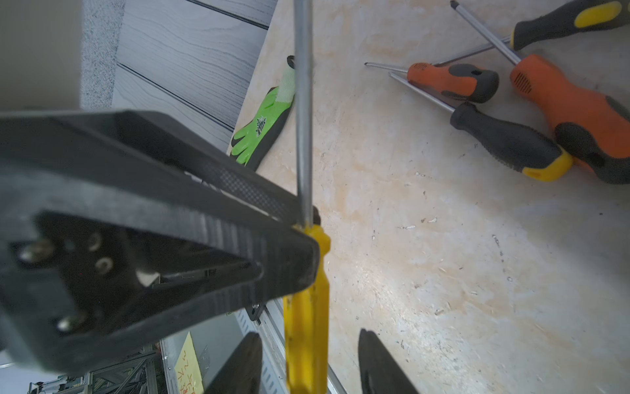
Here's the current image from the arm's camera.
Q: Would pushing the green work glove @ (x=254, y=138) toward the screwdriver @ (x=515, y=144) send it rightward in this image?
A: Yes
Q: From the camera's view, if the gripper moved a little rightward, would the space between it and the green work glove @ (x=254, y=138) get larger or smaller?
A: Larger
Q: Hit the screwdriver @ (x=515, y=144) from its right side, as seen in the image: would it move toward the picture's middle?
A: Yes
